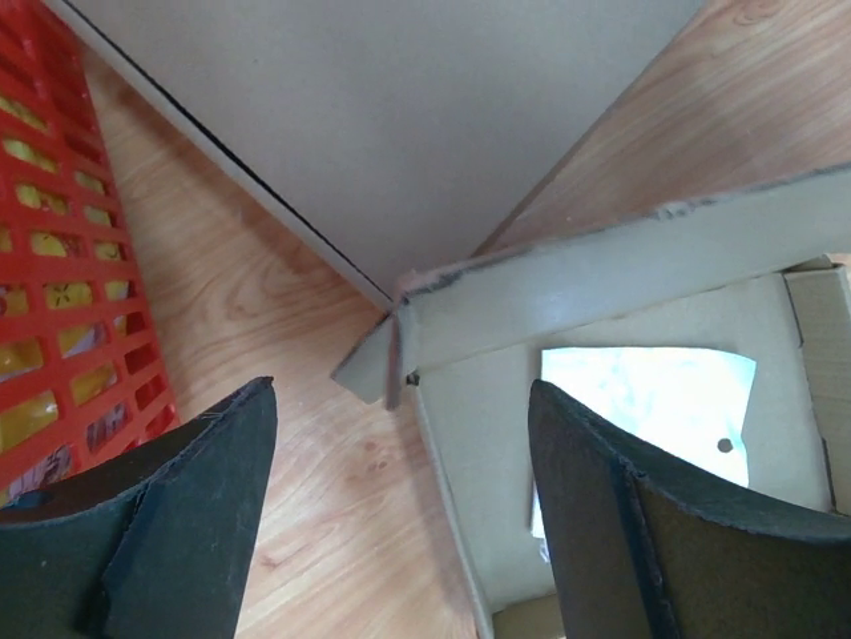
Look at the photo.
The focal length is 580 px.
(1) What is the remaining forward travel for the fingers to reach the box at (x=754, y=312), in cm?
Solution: 10.7 cm
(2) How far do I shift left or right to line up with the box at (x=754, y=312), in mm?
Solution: 177 mm to the right
